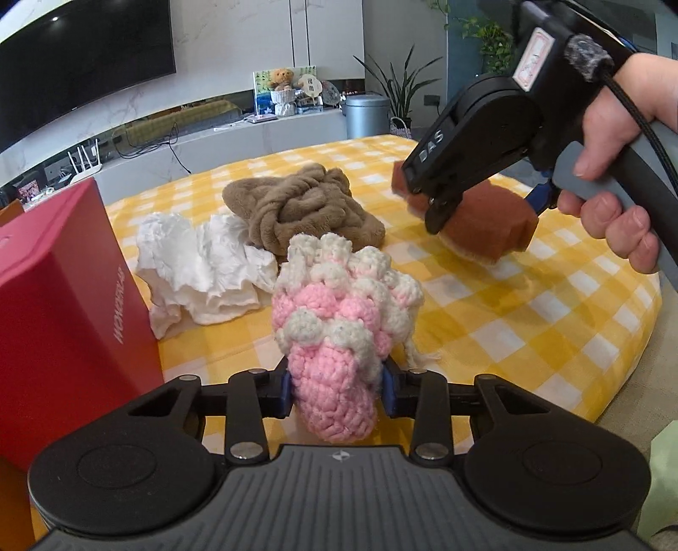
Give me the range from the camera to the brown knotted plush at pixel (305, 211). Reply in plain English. The distance from the camera to the brown knotted plush at pixel (305, 211) is 22.9 centimetres.
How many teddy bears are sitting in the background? There is one teddy bear in the background.
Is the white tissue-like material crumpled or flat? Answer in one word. Crumpled
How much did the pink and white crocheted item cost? I can't tell from the photo how much it cost.
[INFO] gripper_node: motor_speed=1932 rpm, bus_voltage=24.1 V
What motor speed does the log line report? The log line reports a motor speed of 1932 rpm.
